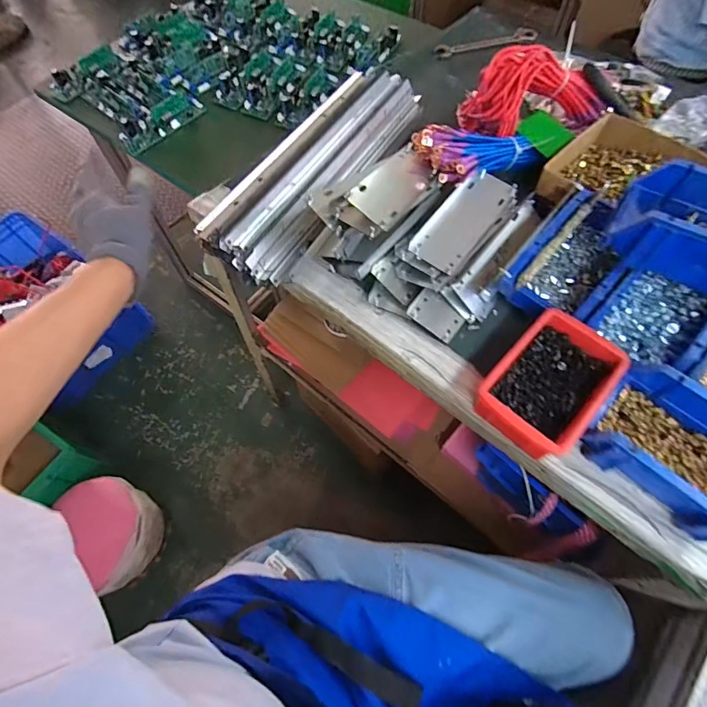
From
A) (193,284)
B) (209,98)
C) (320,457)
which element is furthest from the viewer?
(193,284)

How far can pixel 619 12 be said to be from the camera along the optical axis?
4.311ft

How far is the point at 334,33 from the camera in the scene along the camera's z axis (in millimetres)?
897

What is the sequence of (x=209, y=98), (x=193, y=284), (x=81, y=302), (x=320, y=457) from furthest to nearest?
(x=193, y=284) > (x=320, y=457) > (x=209, y=98) > (x=81, y=302)

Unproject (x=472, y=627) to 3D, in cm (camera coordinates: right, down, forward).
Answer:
(12.5, 28.6, 42.9)

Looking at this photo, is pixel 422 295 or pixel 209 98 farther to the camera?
pixel 209 98

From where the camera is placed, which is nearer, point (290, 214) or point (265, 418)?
point (290, 214)

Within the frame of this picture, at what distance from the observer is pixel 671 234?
15.39 inches

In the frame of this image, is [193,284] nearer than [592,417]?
No

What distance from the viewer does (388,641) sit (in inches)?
16.50

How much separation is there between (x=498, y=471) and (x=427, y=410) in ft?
0.62

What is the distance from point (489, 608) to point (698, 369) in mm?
326

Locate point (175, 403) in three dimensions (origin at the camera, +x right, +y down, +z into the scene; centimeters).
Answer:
(-55.4, 15.5, 127.9)

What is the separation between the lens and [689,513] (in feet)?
1.21

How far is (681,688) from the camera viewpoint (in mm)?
376

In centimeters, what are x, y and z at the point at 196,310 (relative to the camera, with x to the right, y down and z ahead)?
(-54.6, -14.8, 142.9)

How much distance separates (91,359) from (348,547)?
112.5 cm

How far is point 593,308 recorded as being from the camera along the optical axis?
448 mm

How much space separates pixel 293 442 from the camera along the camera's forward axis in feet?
3.98

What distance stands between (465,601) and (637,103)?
79.5 centimetres

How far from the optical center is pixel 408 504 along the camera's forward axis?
1078mm

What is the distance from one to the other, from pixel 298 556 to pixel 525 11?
2143mm

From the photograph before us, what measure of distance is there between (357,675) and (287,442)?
85.6cm
